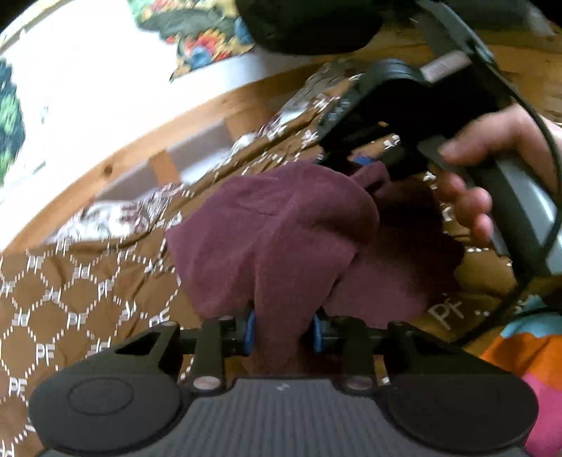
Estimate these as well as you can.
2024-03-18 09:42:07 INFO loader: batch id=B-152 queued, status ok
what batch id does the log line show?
B-152
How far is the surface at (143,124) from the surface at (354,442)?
65 centimetres
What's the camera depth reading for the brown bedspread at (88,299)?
30 centimetres
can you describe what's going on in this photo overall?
a piece of dark maroon fabric is bunched up on a brown patterned cover, with black gripper fingers reaching in from the bottom. on the right, a hand is holding another black device up against the fabric. there's a wooden rail behind, and a white surface with colorful prints beyond it.
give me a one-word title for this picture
folding
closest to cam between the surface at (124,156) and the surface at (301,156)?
The surface at (301,156)
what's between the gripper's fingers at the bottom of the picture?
a dark maroon cloth
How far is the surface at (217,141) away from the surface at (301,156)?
27 centimetres
